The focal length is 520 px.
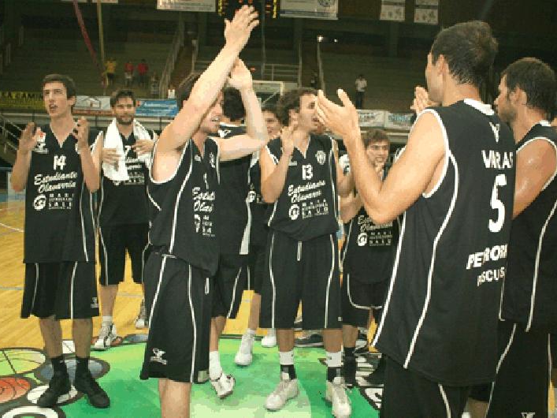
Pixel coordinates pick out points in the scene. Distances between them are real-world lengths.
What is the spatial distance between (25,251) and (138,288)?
4130mm

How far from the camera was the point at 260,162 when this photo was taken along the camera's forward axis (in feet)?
13.4

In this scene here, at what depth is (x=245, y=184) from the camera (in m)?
4.51

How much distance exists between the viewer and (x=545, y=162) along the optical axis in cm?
241

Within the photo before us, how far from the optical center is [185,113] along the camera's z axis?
8.14 feet

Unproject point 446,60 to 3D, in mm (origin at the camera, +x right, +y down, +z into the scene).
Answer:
(653, -578, 2010)

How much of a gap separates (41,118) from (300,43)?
12.6 meters

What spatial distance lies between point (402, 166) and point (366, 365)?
342 centimetres

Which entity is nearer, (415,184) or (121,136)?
(415,184)

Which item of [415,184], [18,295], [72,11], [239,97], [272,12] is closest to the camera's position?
[415,184]

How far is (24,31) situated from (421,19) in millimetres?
20012

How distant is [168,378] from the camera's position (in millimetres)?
2734

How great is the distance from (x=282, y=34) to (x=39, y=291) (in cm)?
2476

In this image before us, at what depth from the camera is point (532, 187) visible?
7.78ft

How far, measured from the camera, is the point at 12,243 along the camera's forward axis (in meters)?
10.4

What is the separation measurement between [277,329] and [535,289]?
1.98 m

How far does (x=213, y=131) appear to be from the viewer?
305 centimetres

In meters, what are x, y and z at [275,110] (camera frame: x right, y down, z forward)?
(-0.03, -0.93, 4.93)

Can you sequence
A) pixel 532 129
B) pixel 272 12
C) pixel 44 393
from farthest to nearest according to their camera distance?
pixel 272 12
pixel 44 393
pixel 532 129

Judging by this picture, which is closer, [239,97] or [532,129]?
[532,129]

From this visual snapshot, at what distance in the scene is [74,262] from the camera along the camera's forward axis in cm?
385

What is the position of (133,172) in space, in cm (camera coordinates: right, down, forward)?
(-151, -38, 540)

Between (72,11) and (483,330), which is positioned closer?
(483,330)
